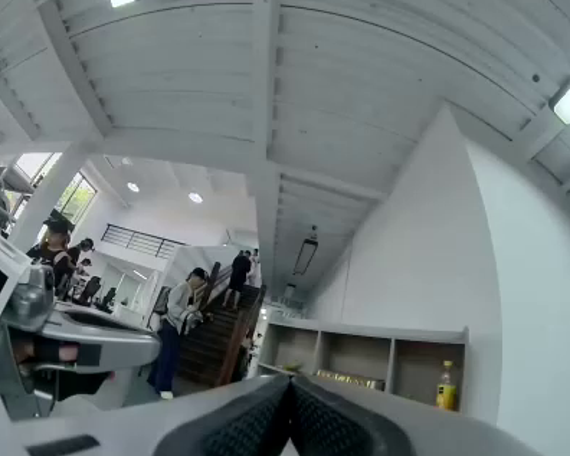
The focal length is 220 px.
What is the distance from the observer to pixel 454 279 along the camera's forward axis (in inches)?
31.77

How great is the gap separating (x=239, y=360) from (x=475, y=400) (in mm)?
3352

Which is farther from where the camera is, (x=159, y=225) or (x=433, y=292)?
(x=159, y=225)

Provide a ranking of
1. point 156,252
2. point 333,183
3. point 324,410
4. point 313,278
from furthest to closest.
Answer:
point 156,252 → point 313,278 → point 333,183 → point 324,410

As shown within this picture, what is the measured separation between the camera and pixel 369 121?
5.418 ft

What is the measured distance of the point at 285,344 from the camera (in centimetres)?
103.3

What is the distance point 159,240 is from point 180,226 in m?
0.941

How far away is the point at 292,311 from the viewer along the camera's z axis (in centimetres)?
505.5

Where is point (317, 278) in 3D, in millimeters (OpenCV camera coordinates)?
(664, 1020, 4310)

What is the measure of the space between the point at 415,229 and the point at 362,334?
922mm

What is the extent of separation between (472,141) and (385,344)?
1.280m

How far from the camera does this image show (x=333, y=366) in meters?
0.827

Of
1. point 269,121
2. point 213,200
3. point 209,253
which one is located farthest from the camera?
point 213,200

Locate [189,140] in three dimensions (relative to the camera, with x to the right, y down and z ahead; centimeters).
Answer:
(-98.4, -93.3, 216.1)

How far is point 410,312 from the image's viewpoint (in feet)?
3.416

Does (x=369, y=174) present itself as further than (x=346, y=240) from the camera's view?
No

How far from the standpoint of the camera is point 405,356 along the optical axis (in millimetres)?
678

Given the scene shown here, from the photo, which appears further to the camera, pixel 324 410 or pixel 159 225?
pixel 159 225

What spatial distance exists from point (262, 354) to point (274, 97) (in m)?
1.855

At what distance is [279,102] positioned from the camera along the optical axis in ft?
5.687

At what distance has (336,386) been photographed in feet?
0.267

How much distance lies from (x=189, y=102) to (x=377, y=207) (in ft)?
6.982

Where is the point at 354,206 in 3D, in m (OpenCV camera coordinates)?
(0.813, -0.269, 2.497)
